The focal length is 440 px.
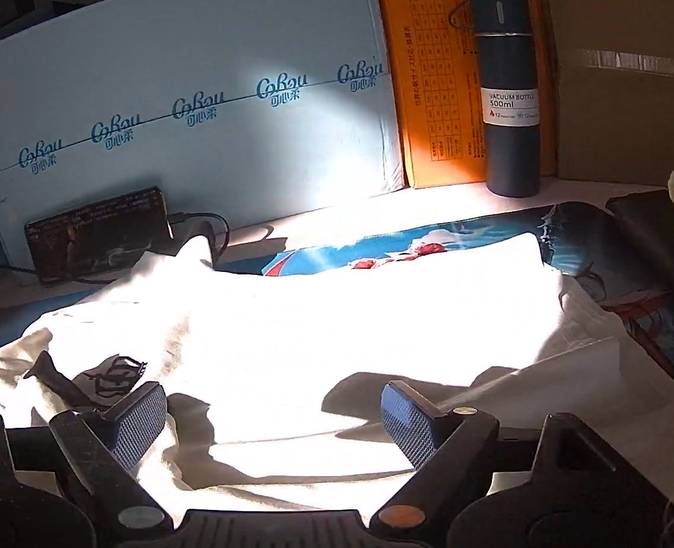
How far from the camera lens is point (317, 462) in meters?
0.17

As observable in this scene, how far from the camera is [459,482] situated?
68 mm

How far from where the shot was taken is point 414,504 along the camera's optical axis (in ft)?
0.20

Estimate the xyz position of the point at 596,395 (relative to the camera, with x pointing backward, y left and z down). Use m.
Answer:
(-0.184, -0.128, 0.057)

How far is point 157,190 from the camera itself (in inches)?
15.27

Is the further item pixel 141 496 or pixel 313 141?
pixel 313 141

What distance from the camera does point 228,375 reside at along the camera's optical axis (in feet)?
0.77

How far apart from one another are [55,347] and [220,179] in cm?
23.0

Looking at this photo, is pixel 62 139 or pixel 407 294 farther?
pixel 62 139

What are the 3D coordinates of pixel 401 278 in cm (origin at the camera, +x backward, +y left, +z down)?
(-29.9, -4.4, 0.3)

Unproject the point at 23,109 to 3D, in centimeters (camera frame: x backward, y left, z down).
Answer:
(-32.5, 29.2, -16.2)

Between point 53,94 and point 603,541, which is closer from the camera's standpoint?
point 603,541

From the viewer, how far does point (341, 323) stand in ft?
0.88

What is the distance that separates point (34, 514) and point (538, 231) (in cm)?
39.1

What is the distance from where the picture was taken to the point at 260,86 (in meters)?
0.40

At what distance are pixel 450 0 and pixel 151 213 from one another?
1.277ft

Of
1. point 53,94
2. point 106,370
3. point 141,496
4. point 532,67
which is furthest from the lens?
point 532,67

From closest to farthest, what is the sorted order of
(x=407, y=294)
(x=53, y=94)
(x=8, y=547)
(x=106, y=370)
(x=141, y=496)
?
(x=8, y=547) → (x=141, y=496) → (x=106, y=370) → (x=407, y=294) → (x=53, y=94)

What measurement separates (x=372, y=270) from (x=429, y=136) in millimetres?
234

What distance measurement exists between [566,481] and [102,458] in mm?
82

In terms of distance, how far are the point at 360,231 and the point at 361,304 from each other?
139 millimetres

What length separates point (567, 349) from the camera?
22.0 centimetres

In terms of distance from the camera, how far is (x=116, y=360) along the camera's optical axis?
0.25 meters
